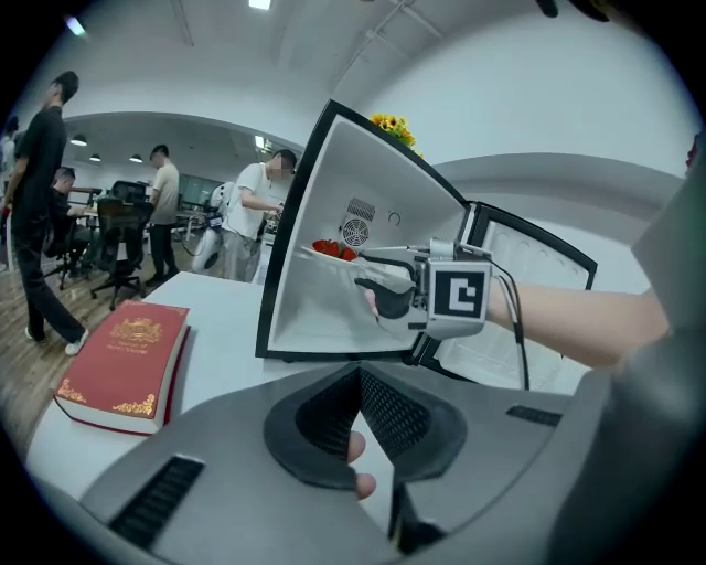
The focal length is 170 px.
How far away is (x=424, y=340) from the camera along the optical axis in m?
0.431

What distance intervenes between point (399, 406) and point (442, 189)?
0.413 meters

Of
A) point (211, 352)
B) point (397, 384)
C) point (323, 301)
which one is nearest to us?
point (397, 384)

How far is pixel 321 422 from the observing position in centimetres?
6.7

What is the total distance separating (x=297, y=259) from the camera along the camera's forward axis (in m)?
0.449

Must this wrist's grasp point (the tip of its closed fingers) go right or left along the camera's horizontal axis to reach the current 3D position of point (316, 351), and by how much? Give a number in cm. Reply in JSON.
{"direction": "left", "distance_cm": 8.8}

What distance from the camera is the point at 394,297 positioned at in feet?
0.644

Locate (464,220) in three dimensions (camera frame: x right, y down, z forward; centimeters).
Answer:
(29.0, -16.1, 38.1)

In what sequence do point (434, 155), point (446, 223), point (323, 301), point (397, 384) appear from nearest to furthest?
point (397, 384)
point (446, 223)
point (323, 301)
point (434, 155)

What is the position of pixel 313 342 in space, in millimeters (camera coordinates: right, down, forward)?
(-87, 130, 333)

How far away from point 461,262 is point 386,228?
1.421ft

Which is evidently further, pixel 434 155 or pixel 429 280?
pixel 434 155

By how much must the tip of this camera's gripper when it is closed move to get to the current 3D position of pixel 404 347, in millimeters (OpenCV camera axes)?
(130, 134, 332)

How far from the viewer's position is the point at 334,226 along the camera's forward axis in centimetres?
46.9

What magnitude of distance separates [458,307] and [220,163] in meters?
5.124

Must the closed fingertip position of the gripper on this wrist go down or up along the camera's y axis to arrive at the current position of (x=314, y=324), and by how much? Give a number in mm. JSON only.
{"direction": "down", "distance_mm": 57}

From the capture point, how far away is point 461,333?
144 millimetres

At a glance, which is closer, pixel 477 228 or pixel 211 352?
pixel 211 352

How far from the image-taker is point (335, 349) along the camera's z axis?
34.4 cm

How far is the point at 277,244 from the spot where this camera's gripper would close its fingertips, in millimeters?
202

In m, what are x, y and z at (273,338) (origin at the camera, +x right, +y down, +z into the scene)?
(-0.147, 0.103, 0.271)

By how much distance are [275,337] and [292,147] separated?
106.56 inches

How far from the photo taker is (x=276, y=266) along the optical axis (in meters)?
0.238

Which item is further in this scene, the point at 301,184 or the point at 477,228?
the point at 477,228

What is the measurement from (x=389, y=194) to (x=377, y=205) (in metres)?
0.051

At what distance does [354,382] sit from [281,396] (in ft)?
0.153

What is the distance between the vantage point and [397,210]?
52.8 cm
